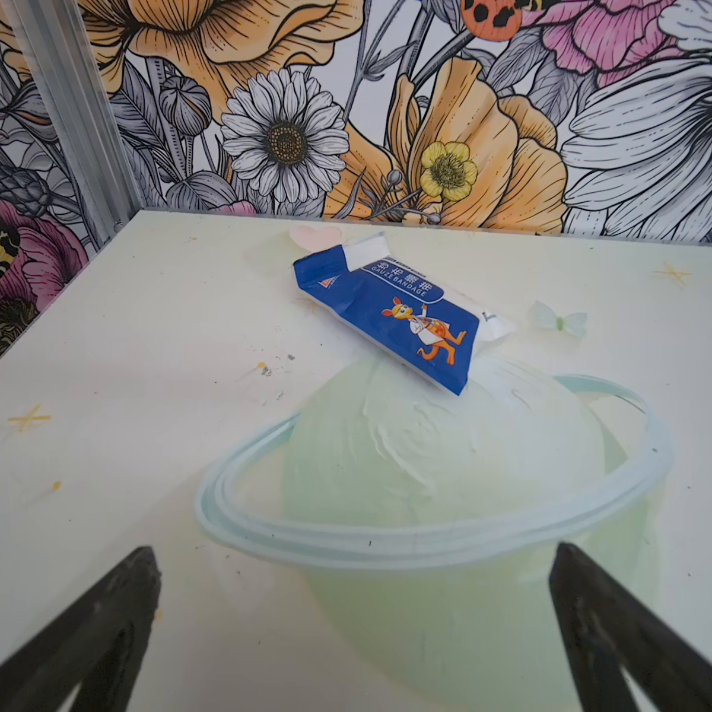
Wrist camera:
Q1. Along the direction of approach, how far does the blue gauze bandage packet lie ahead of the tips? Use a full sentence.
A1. Along the tool axis, the blue gauze bandage packet sits beyond the tool tip by 17.8 cm.

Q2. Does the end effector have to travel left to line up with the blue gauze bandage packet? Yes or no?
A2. no

